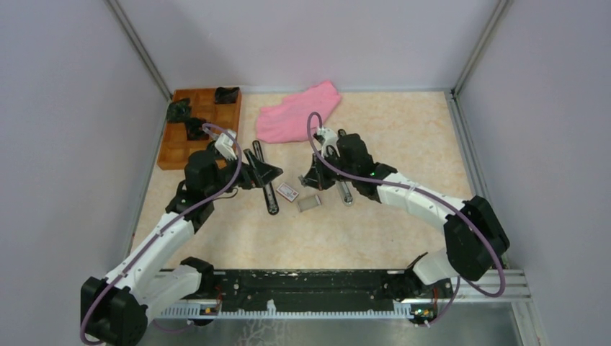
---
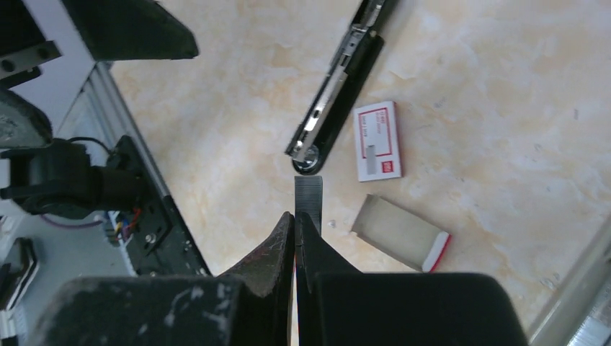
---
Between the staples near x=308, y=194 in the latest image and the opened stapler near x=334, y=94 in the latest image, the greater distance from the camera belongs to the opened stapler.
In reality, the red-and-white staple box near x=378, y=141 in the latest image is 3.8 centimeters wide.
